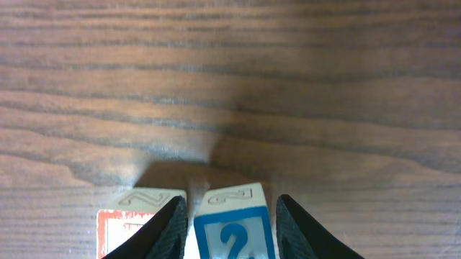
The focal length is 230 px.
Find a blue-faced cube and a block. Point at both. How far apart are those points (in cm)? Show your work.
Blue-faced cube: at (231, 221), depth ≈ 8.7 cm
Block: at (122, 218), depth ≈ 9.2 cm
Gap in the image plane ≈ 4.3 cm
Depth gap = 9.2 − 8.7 = 0.5 cm
Total distance = √(gap in the image plane² + depth gap²) = √(4.3² + 0.5²) = 4.3 cm
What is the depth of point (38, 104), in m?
0.12
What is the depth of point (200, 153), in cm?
12.0
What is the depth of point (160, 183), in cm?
12.2
